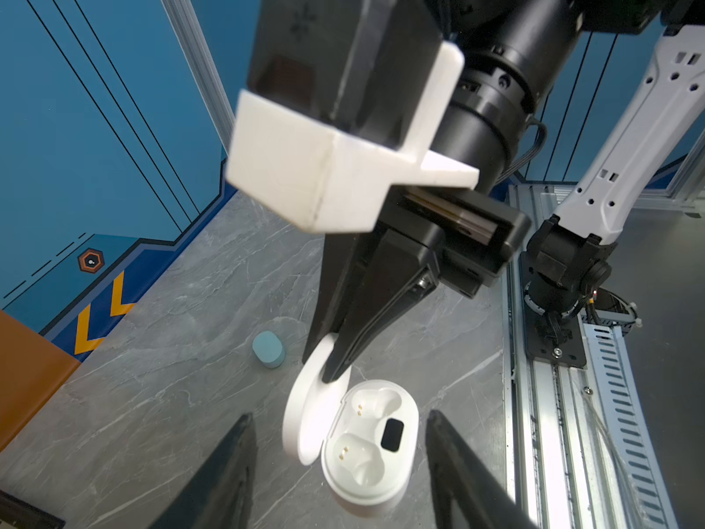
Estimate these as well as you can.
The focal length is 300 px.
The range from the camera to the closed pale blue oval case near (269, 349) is forty-seven centimetres.
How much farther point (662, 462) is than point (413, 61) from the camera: twenty-eight centimetres.
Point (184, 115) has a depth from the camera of seventy-one centimetres.
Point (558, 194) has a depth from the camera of sixty-five centimetres.
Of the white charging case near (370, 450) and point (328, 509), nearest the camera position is the white charging case near (370, 450).
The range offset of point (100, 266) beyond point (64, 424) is eleven centimetres.
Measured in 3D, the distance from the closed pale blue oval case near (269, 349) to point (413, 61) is forty-seven centimetres.
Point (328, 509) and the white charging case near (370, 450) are twenty-eight centimetres apart.
